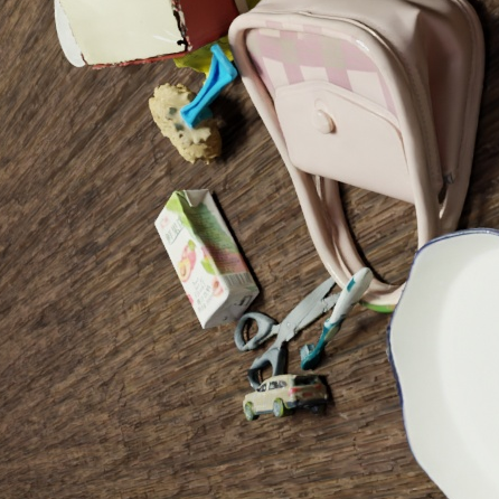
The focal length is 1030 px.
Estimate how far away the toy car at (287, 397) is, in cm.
86.5
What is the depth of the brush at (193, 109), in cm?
85.5
